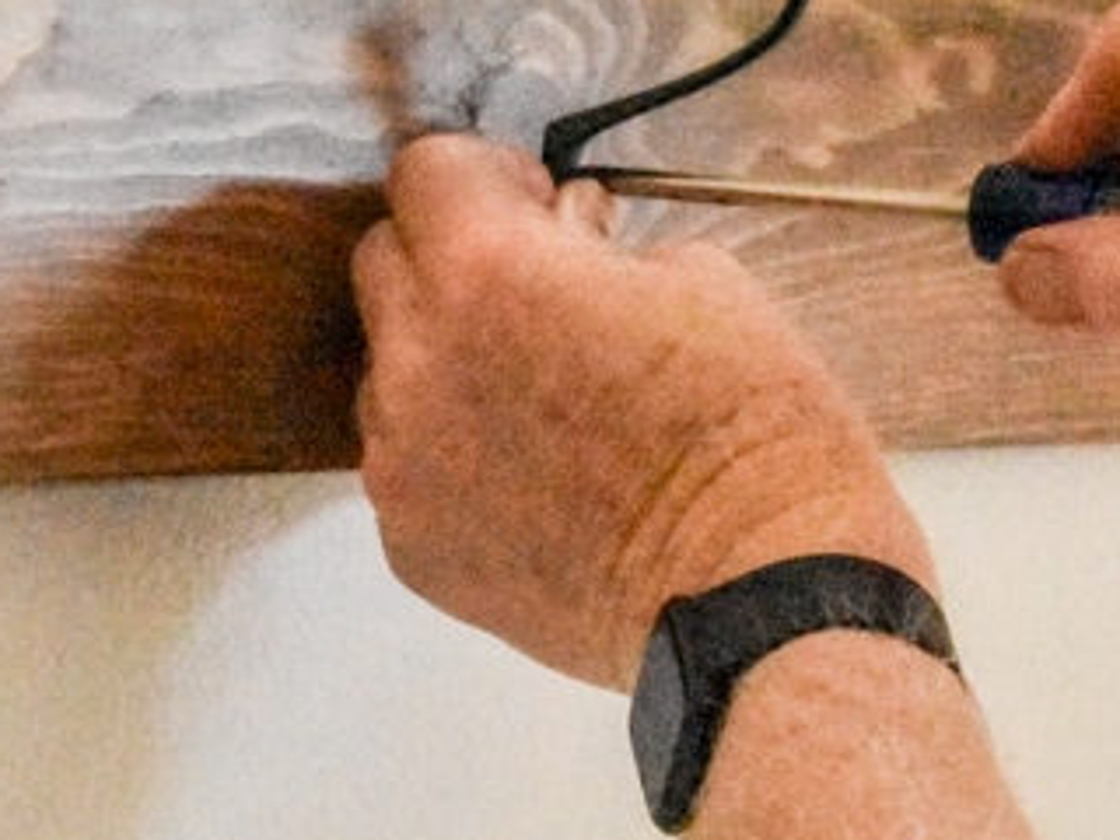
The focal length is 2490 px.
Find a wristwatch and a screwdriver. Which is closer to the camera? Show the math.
Wristwatch: pixel (740, 645), depth ≈ 53.6 cm
Screwdriver: pixel (985, 197), depth ≈ 59.4 cm
Depths: 53.6 < 59.4
Answer: wristwatch
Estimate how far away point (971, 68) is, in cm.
66.5
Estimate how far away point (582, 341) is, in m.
0.57
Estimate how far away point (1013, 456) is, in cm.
71.1
